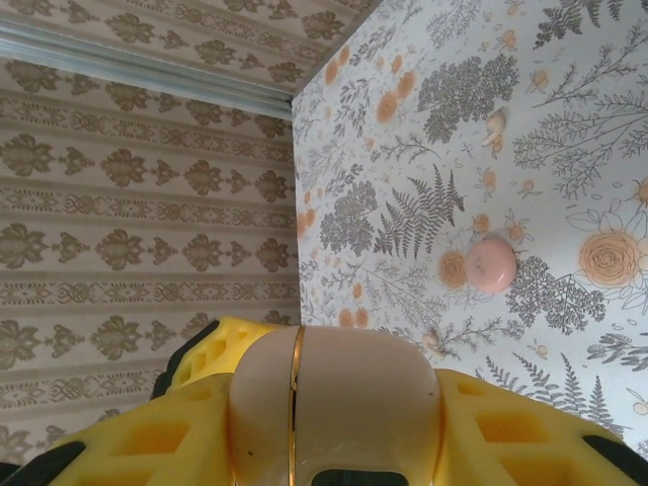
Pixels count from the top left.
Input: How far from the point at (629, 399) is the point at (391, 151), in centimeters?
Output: 35.3 centimeters
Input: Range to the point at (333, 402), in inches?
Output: 2.9 inches
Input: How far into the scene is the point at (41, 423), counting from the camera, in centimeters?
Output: 55.6 centimeters
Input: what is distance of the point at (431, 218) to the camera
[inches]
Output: 17.5 inches
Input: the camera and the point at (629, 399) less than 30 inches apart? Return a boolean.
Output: true
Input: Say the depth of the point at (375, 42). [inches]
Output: 21.7 inches
